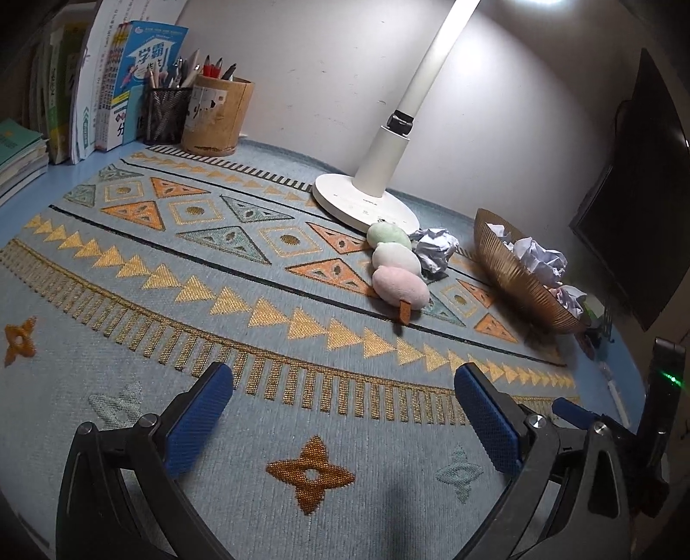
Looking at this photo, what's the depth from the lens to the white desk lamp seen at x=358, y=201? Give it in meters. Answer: 0.329
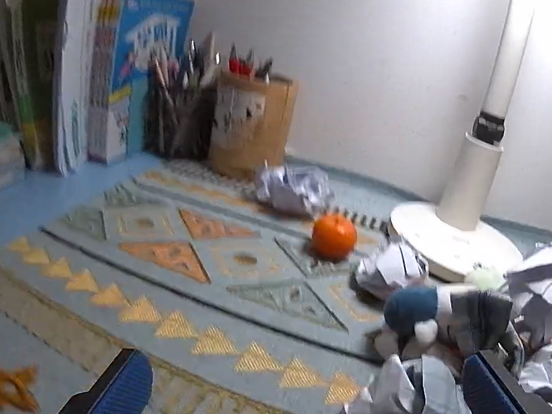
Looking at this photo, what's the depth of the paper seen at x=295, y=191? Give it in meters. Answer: 0.356
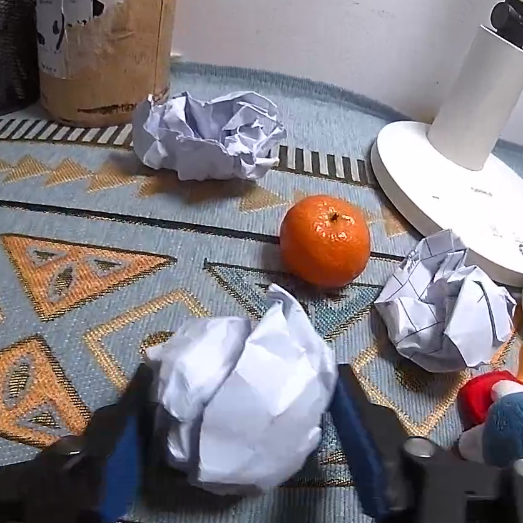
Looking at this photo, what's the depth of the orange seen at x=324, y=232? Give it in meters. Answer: 0.145
